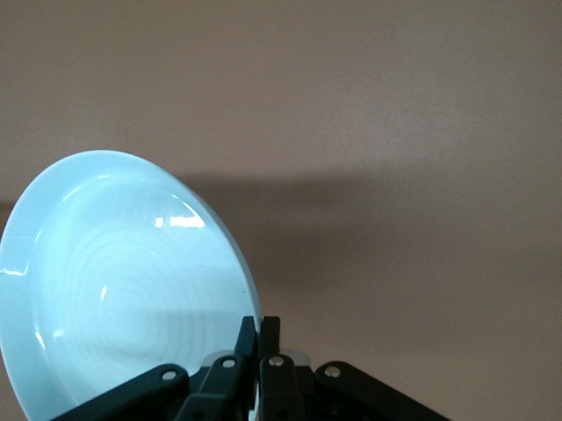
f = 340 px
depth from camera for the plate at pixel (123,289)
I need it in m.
~0.192 m
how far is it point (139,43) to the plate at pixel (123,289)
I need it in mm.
~277 mm
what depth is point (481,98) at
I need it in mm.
~305 mm
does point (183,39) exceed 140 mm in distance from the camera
yes
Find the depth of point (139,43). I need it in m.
~0.350 m
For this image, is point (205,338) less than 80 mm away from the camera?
no
